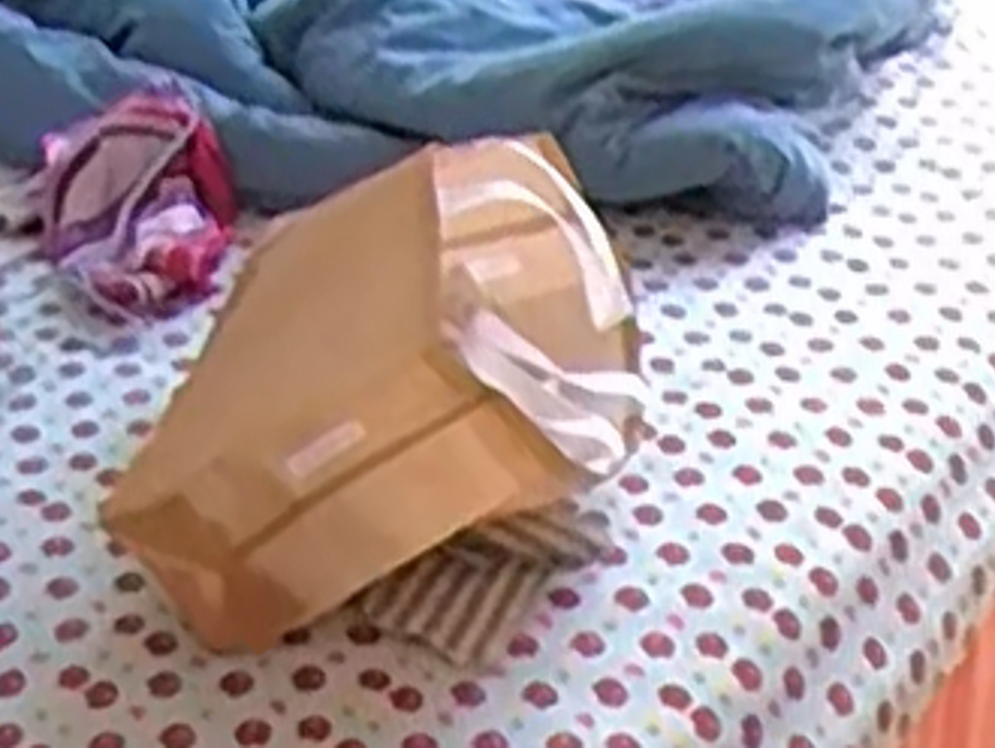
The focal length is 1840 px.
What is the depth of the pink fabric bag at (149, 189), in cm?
156.2
